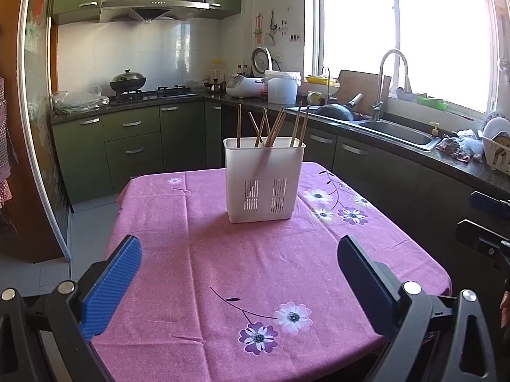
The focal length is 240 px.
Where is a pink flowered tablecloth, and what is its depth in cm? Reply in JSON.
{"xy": [202, 266], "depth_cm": 35.8}
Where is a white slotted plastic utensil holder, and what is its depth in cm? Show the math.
Position in the image: (264, 179)
Edges: (226, 181), (299, 177)
Apparent size = sqrt((299 - 226)^2 + (181 - 177)^2) = 73 px
Actual size ≈ 13.7 cm
Distance from the camera = focal length * actual size / apparent size = 240 * 13.7 / 73 = 45.0 cm
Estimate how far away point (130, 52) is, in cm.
190.1
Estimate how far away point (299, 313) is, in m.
0.274
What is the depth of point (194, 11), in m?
1.799
